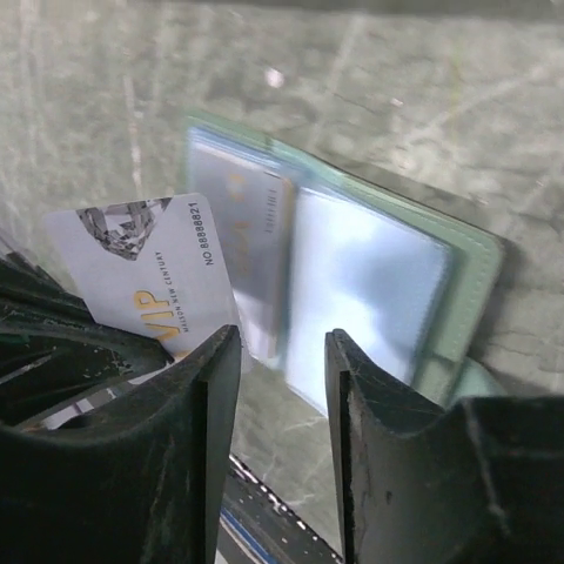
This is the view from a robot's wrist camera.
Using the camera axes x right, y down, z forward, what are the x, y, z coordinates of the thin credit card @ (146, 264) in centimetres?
(-5.3, -0.5, 15.9)

